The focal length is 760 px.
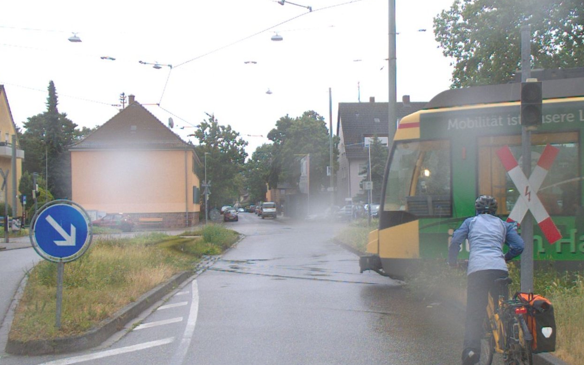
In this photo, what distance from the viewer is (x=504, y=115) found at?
12.0 meters

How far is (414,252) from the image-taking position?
1275 centimetres

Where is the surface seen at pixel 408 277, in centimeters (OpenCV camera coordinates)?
(185, 144, 1198)

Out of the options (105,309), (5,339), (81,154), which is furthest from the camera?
(81,154)

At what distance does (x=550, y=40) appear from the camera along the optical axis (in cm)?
3804

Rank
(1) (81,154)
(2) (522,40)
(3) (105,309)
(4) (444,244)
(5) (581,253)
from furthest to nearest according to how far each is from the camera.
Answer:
(1) (81,154) > (2) (522,40) > (4) (444,244) > (5) (581,253) > (3) (105,309)

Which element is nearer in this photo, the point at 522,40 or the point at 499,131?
the point at 499,131

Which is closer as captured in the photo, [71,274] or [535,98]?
[535,98]

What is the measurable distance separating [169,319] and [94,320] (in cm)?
164

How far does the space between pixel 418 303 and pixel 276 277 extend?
5.23m

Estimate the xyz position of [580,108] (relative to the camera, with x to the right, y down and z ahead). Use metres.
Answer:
(4.44, -1.09, 11.55)

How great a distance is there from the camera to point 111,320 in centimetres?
885

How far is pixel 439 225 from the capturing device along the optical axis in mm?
12507

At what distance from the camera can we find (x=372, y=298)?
1224 centimetres

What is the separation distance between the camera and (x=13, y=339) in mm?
8409

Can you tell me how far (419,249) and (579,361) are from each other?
20.2 feet

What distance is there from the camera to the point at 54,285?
1291cm

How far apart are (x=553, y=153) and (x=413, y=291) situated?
3412mm

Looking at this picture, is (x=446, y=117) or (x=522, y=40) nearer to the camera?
(x=446, y=117)

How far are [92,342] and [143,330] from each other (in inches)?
23.9

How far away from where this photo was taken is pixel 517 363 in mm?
6480

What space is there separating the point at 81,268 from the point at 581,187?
348 inches

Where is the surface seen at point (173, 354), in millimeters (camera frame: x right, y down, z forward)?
(-1343, 1865, 8627)
